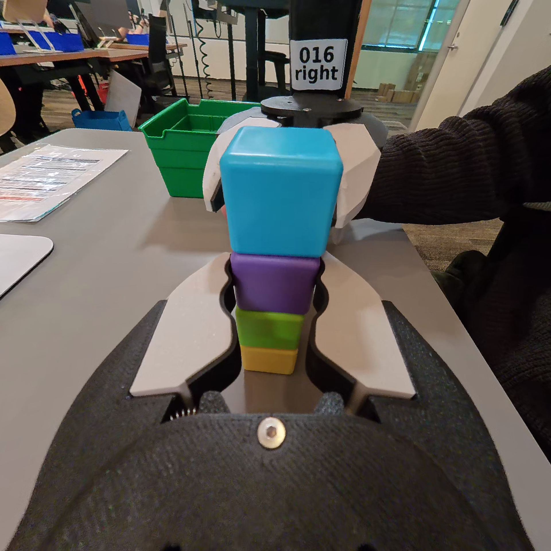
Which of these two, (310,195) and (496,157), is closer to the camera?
(310,195)

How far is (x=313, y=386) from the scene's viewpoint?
0.614 feet

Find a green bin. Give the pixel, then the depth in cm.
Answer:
[178,155], 33.1 cm

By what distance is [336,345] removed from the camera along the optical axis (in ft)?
0.24

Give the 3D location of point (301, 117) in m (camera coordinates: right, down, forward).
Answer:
(0.017, -0.106, 0.155)

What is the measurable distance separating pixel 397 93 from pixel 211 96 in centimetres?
364.7

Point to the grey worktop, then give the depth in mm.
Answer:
[119,253], 286 mm

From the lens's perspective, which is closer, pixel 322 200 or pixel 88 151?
pixel 322 200

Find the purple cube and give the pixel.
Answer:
(274, 283)

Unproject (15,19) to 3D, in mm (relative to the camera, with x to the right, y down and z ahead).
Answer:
(-1761, -1728, 1563)

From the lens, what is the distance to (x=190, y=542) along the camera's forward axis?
3.7 centimetres

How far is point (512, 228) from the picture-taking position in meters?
0.31

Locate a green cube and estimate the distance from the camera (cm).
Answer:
(269, 331), 14.4 cm

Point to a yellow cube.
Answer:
[269, 360]

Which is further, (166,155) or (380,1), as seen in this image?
(380,1)

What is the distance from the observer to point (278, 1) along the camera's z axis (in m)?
1.19

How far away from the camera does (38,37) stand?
1.75 meters

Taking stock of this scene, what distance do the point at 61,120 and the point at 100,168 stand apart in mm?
3892

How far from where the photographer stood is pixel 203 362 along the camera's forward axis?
0.227 ft

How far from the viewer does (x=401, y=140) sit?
262mm

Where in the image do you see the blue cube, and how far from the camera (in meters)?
[280, 193], 0.084 meters

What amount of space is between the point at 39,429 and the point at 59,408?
14mm

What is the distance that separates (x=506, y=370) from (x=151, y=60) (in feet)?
12.38
